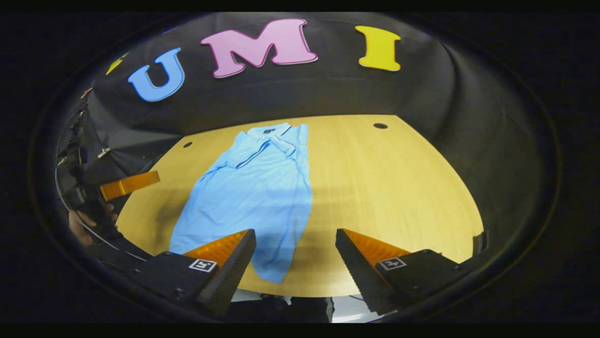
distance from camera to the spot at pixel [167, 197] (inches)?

About 14.0 inches.

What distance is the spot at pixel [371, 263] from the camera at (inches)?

About 2.8 inches.

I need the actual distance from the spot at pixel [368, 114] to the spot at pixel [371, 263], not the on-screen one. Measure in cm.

About 72.2 centimeters.

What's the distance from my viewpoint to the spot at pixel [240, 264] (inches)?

About 3.4 inches.

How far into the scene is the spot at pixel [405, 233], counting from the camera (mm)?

About 212 millimeters.

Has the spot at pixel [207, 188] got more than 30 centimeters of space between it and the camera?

Yep.

